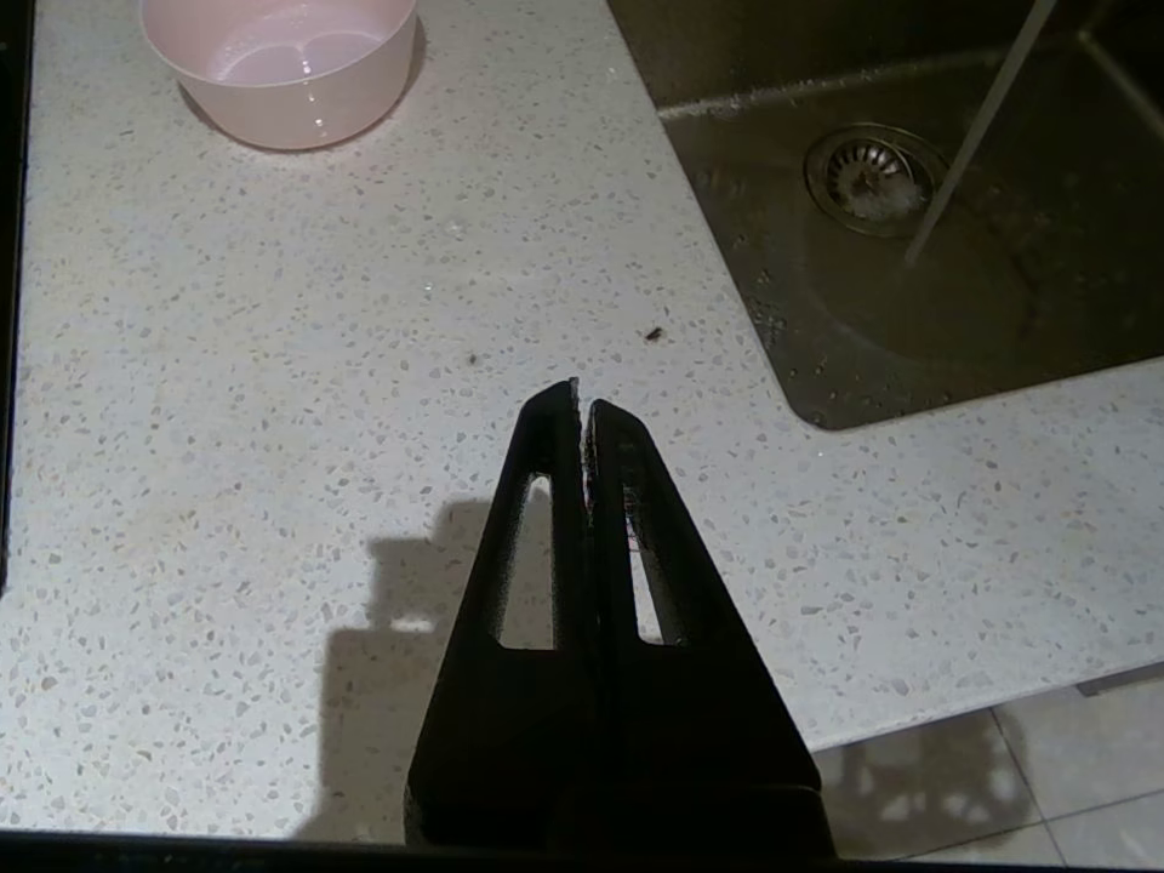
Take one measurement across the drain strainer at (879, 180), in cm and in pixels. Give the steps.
Real size ≈ 10.0 cm
Opposite edges: (812, 146), (926, 205)
Size in pixels = √((926 − 812)² + (205 − 146)²) = 128 px
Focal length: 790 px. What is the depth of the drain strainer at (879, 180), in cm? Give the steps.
Depth = focal length × real size / size in pixels = 790 × 10.0 / 128 = 61.7 cm
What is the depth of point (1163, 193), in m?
0.603
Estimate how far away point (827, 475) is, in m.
0.279
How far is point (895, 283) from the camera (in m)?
0.574
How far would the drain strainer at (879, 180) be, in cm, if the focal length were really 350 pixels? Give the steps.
Depth = focal length × real size / size in pixels = 350 × 10.0 / 128 = 27.3 cm
